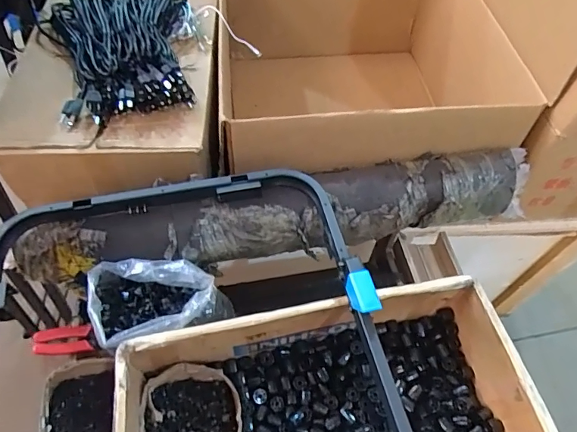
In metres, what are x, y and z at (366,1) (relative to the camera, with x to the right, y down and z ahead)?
(0.195, -0.535, 1.100)

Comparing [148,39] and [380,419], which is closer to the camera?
[380,419]

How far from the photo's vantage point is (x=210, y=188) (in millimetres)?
677

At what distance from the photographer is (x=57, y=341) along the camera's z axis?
74.7cm

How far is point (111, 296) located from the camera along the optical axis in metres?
0.676

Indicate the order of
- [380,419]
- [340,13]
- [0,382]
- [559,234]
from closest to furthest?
[380,419]
[559,234]
[340,13]
[0,382]

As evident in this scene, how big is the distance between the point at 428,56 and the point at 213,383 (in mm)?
970

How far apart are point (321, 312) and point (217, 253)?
0.193m

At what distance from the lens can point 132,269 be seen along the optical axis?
66.2 centimetres

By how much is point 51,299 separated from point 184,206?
0.776 metres

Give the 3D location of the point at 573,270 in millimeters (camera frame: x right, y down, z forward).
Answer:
(1026, 197, 1593)

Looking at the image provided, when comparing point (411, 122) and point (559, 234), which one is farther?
point (559, 234)

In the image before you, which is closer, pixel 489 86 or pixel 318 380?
pixel 318 380

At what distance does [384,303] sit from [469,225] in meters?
0.396

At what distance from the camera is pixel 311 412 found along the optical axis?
66.1 cm

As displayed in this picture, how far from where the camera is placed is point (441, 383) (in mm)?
665

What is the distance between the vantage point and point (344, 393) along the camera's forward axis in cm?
67.9

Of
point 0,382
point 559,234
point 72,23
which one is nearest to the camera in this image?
point 72,23

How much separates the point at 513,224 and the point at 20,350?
141.6 cm

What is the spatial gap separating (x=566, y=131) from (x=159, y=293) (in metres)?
0.693

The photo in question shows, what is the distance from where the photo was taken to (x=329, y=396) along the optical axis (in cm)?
67.3

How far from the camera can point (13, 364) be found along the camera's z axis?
1.325 m

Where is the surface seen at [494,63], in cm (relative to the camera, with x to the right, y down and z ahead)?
(51.5, -38.1, 110.5)
